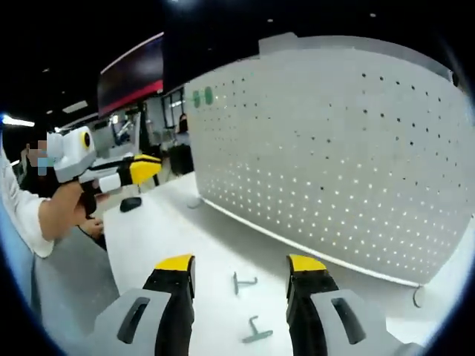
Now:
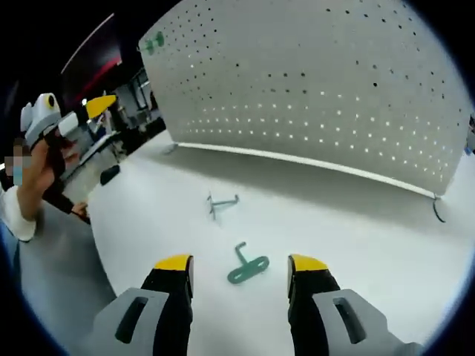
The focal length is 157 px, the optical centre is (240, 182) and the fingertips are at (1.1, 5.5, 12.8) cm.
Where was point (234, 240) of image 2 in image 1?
[249, 314]
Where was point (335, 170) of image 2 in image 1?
[331, 262]
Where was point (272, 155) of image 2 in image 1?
[282, 238]
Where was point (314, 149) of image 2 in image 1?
[317, 238]
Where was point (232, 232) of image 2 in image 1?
[248, 307]
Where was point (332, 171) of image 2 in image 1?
[329, 263]
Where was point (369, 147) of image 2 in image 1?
[365, 240]
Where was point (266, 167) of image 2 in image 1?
[279, 252]
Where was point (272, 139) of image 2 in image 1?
[284, 220]
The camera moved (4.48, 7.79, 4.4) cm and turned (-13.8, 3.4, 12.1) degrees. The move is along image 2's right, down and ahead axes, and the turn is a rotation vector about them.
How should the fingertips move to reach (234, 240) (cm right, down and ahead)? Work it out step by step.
Same point in image 1: (249, 314)
Lens distortion: too large to triangulate
Depth by eye ≈ 17.7 cm
Right of the camera ≈ -0.7 cm
Down from the camera ≈ 6.9 cm
Offset = (right, down, depth) - fingertips = (-0.7, 6.9, 17.7) - (1.1, 5.5, 12.8) = (-1.8, 1.4, 4.9) cm
Would closing now pinch that exact spot? no
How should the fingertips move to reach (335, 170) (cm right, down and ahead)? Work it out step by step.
Same point in image 1: (331, 262)
Lens distortion: too large to triangulate
Depth by eye ≈ 22.6 cm
Right of the camera ≈ 15.9 cm
Down from the camera ≈ -2.0 cm
Offset = (right, down, depth) - fingertips = (15.9, -2.0, 22.6) - (1.1, 5.5, 12.8) = (14.8, -7.5, 9.8) cm
Would closing now pinch that exact spot? no
